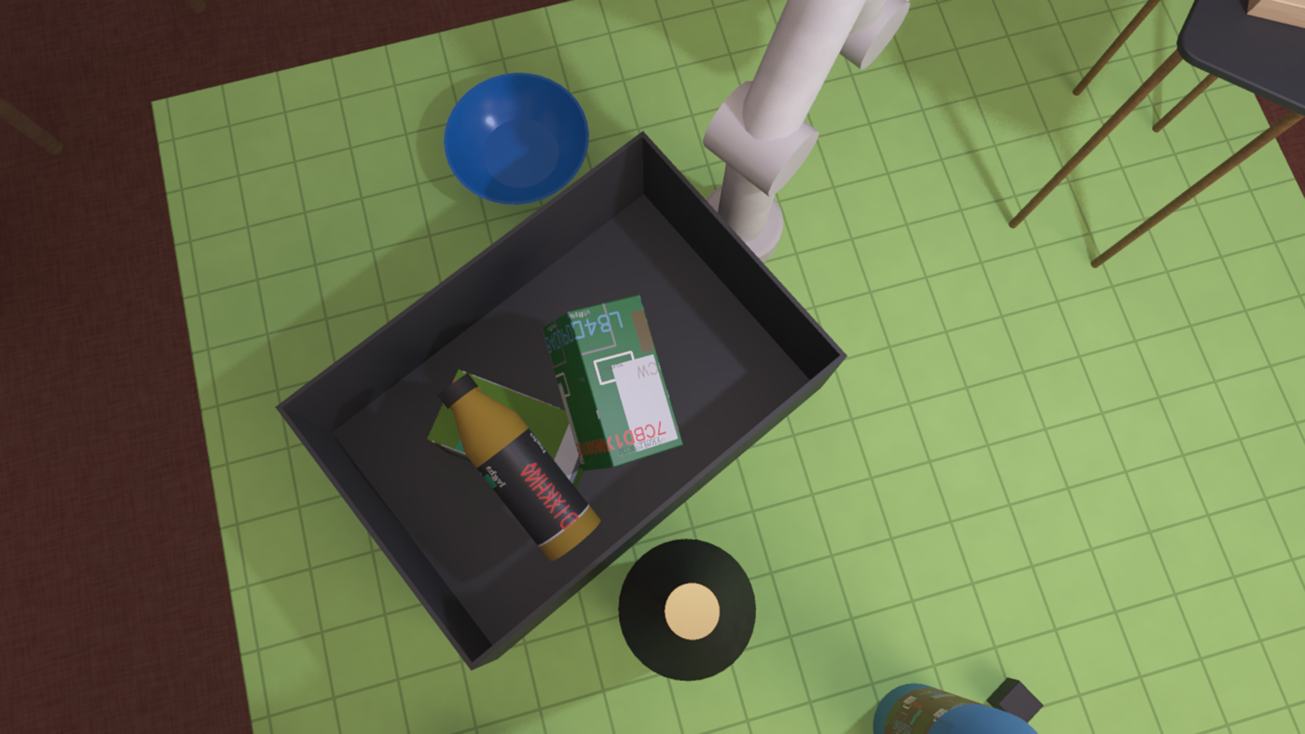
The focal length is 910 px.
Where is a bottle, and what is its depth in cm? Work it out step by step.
Location: (687, 609)
Endpoints: (655, 546), (718, 672)
Size in the image = sqrt((718 - 655)^2 + (672 - 546)^2) = 141 px
Real size: about 8.5 cm
Distance from the camera = focal length * real size / size in the image = 910 * 8.5 / 141 = 54.9 cm
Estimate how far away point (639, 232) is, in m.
0.888
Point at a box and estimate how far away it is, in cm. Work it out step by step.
Location: (611, 384)
Endpoints: (589, 306), (633, 460)
Size in the image = sqrt((633 - 589)^2 + (460 - 306)^2) = 160 px
Real size: about 12.3 cm
Distance from the camera = focal length * real size / size in the image = 910 * 12.3 / 160 = 70.0 cm
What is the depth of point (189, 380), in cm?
159.9
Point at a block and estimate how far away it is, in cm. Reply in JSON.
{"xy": [1015, 700], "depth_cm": 76.2}
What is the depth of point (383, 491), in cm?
82.8
